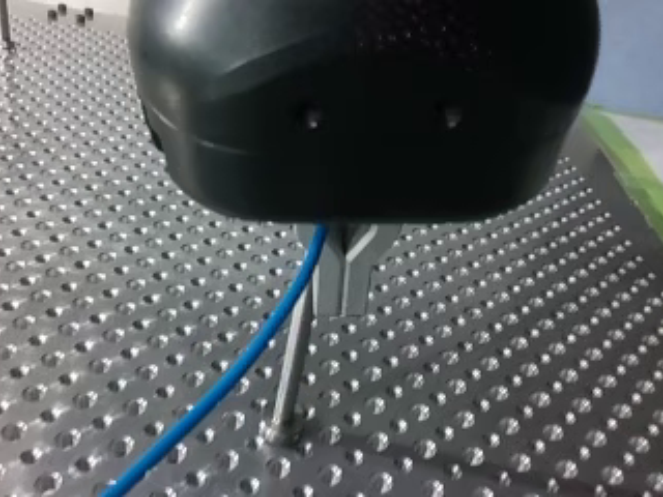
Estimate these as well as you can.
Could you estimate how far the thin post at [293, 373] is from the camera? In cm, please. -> 23.3
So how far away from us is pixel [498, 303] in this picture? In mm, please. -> 360
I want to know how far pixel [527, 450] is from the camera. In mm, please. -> 271
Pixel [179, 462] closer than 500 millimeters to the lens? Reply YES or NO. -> YES
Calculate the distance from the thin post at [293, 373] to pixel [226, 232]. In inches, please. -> 6.2
